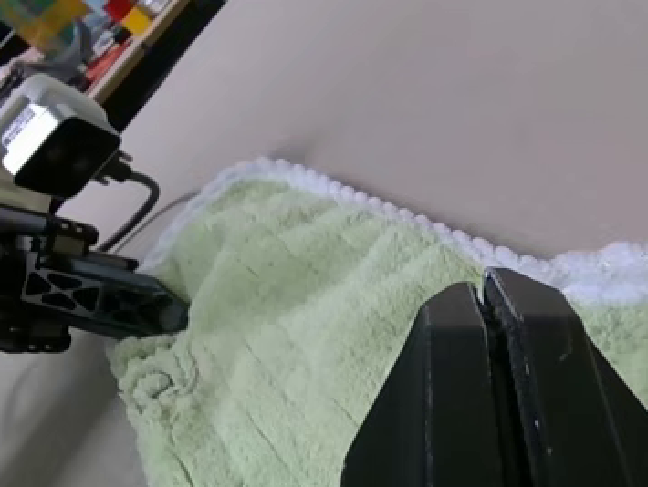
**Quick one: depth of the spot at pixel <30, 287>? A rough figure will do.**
31 cm

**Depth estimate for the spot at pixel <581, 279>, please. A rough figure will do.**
13 cm

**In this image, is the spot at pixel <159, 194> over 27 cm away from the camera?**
yes

